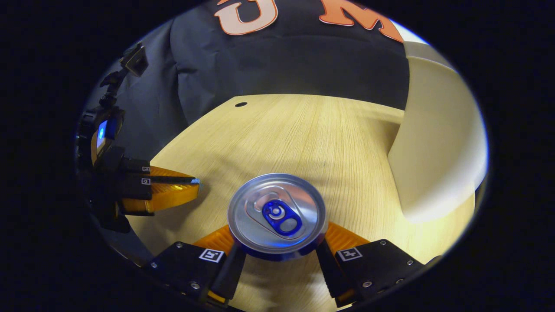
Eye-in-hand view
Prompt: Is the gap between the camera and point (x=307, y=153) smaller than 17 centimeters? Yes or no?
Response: No

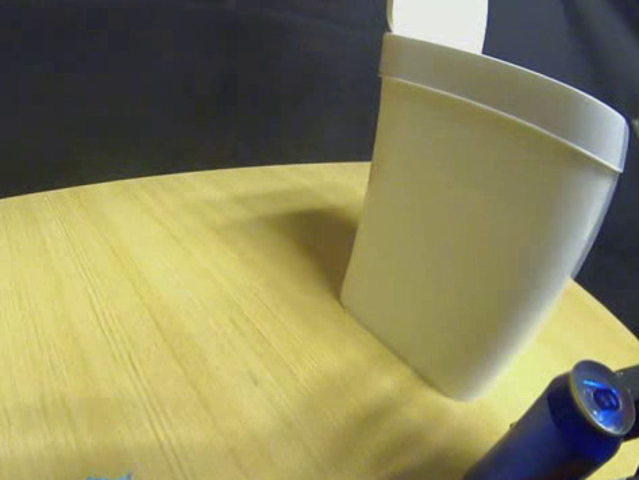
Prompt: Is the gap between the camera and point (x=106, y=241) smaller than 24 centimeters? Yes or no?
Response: No

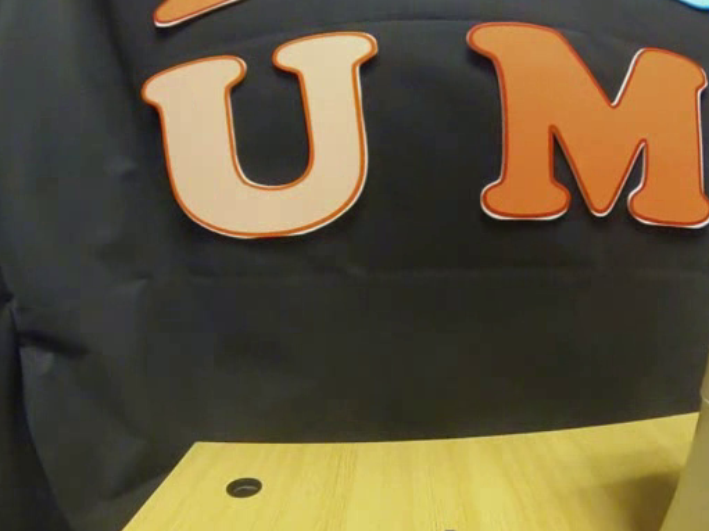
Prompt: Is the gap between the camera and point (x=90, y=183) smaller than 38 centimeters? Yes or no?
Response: No

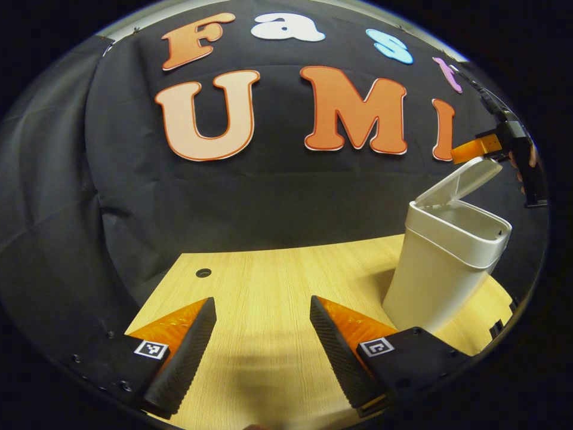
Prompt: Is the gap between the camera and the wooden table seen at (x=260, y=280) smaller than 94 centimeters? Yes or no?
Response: Yes

